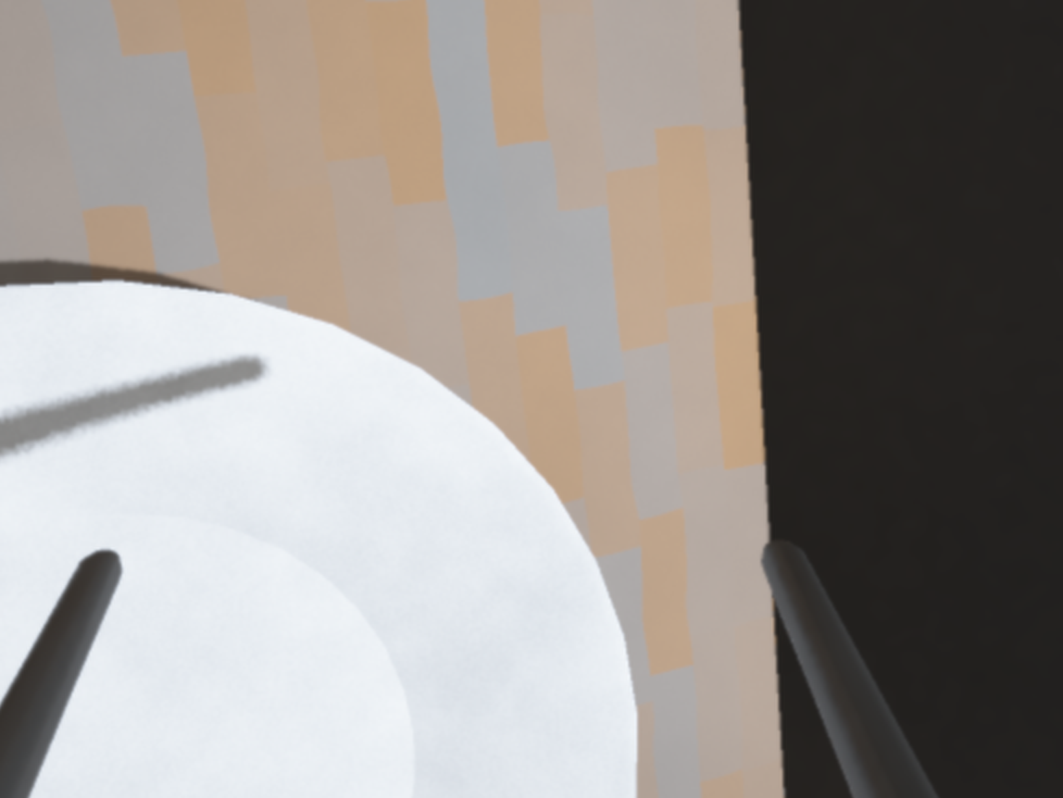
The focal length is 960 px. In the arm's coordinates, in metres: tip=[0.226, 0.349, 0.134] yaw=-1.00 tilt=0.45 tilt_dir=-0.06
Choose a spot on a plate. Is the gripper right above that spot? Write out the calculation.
Plate: at (244, 664)
Going straight down, the gripper lands at: (344, 418)
Offset right in the picture ≈ -0.022 m
Offset up in the picture ≈ -0.055 m
Picture right, in the arm's axes = (cos(yaw), sin(yaw)) = (cos(-1.00), sin(-1.00)) = (0.540, -0.841)
Picture up, in the arm's axes = (-sin(yaw), cos(yaw)) = (0.841, 0.540)
Move = offset right × picture right + offset up × picture up = -0.022 × (0.540, -0.841) + (-0.055) × (0.841, 0.540) = (-0.058, -0.011) m
Target = tip + move = (0.226, 0.349) + (-0.058, -0.011) = (0.168, 0.338) m
Length of the move = √((-0.058)² + (-0.011)²) = 0.059 m
Lined up (within 0.02 m)? 0.059 ≥ 0.02, so no
